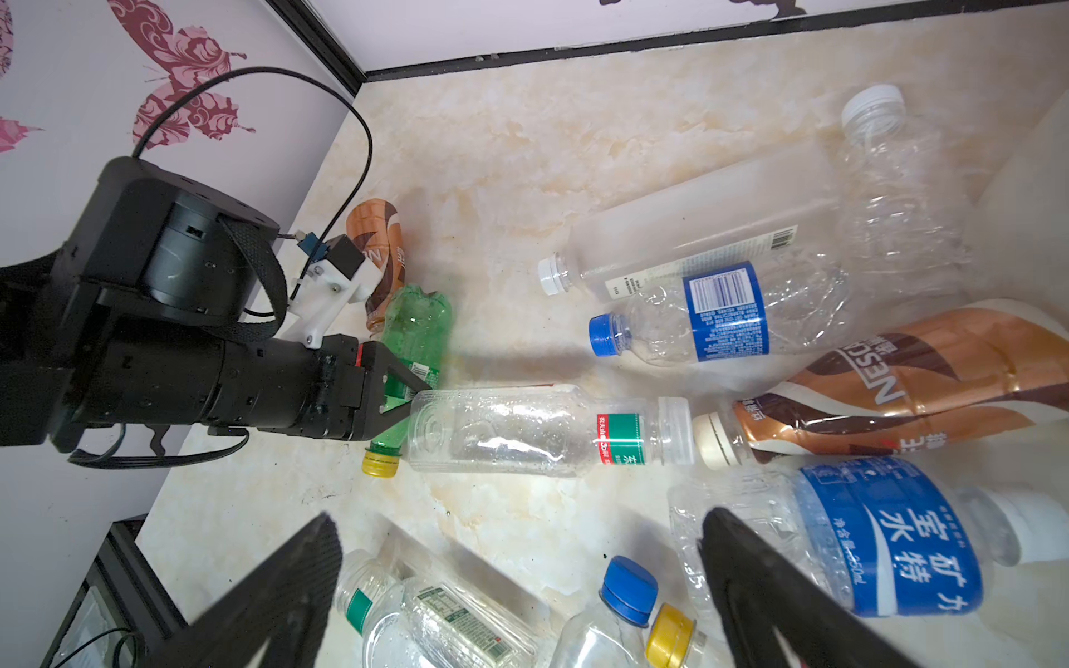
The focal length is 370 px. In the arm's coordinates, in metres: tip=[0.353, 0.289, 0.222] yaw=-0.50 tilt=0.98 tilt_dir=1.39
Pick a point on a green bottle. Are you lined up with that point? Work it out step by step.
Green bottle: pixel (418, 329)
Where the gripper would land, going straight down: (638, 512)
Offset right in the picture ≈ -0.173 m
Offset up in the picture ≈ 0.146 m
Picture right, in the arm's axes = (cos(yaw), sin(yaw)) = (cos(-0.50), sin(-0.50)) = (0.878, -0.479)
Picture up, in the arm's axes = (-sin(yaw), cos(yaw)) = (0.479, 0.878)
Move = offset right * picture right + offset up * picture up = -0.173 * (0.878, -0.479) + 0.146 * (0.479, 0.878) = (-0.082, 0.211) m
Target = tip + move = (0.353, 0.289) + (-0.082, 0.211) = (0.271, 0.500) m
Length of the move = sqrt((-0.082)^2 + 0.211^2) = 0.226 m
Lined up (within 0.02 m)? 0.226 >= 0.02, so no
